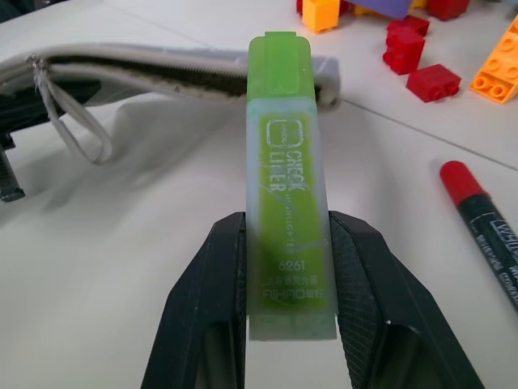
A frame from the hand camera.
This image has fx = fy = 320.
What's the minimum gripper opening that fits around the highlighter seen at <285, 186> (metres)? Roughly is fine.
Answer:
0.02 m.
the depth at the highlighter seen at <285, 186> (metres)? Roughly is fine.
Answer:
0.09 m.
